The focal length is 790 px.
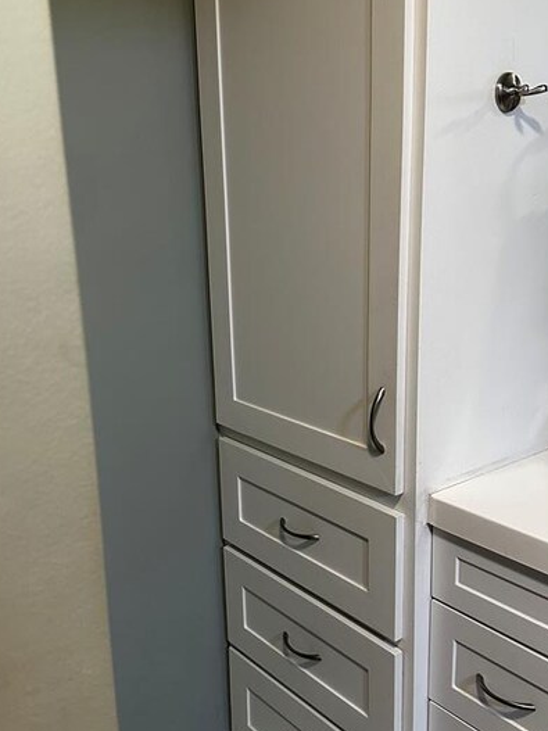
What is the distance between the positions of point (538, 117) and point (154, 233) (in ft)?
2.27

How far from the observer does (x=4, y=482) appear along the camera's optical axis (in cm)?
44

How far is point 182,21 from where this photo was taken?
1.44 metres

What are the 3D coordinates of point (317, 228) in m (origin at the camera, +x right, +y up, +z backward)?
(0.07, 0.22, -1.28)

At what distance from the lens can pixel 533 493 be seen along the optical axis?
4.09 ft

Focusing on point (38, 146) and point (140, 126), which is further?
point (140, 126)

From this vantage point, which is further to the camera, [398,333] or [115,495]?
[115,495]

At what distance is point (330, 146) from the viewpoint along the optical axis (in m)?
1.22

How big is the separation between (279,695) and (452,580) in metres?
0.57

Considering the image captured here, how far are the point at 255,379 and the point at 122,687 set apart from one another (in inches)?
27.7

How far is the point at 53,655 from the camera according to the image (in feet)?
1.56

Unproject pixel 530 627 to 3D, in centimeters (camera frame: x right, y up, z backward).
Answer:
(37, -38, -113)

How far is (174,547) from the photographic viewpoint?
5.34ft

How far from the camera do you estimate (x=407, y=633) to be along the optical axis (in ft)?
4.24

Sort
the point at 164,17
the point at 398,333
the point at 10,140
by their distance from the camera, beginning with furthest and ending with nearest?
the point at 164,17 > the point at 398,333 > the point at 10,140

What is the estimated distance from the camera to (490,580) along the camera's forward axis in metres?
1.18

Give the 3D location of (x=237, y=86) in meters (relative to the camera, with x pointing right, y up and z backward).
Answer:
(-0.06, 0.48, -1.37)

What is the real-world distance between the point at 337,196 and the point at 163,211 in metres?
0.40

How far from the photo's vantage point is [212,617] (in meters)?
1.73

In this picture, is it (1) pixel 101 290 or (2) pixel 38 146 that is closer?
(2) pixel 38 146

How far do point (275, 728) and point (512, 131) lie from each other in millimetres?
1265

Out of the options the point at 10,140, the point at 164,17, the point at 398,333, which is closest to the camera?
the point at 10,140

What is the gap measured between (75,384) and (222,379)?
1110mm
